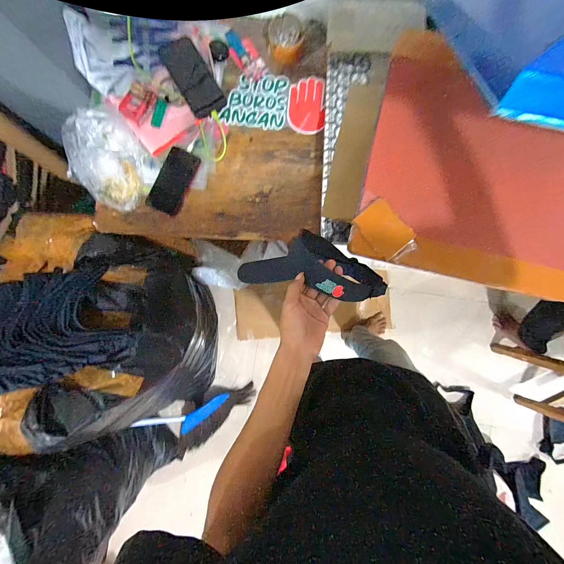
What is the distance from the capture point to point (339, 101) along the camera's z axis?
0.595 meters

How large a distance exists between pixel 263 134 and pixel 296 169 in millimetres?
115

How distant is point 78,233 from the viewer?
61.2 cm

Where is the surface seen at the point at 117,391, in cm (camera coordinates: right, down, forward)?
(-36.9, 24.6, 60.6)

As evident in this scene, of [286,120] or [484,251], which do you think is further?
[286,120]

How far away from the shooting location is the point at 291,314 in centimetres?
38.8

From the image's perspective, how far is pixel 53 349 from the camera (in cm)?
51.9

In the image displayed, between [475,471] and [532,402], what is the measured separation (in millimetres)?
1348

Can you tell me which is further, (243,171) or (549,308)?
(549,308)

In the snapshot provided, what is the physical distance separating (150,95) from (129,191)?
0.770 feet

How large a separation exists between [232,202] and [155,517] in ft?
4.060

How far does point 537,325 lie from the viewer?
3.782 ft

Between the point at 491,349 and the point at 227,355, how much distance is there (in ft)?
4.303

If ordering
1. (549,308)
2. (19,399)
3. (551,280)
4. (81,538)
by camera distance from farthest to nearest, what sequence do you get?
1. (549,308)
2. (81,538)
3. (19,399)
4. (551,280)

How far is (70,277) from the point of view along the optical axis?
1.861ft

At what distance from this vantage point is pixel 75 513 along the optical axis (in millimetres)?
657

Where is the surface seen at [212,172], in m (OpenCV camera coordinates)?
(-0.164, -0.259, 0.633)

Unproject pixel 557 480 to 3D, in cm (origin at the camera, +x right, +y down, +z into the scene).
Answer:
(136.1, 98.1, 133.2)

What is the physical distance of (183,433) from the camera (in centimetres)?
128.7

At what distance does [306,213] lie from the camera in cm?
64.4

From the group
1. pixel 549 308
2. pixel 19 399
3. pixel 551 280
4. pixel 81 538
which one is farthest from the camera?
pixel 549 308

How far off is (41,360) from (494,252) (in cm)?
85.6
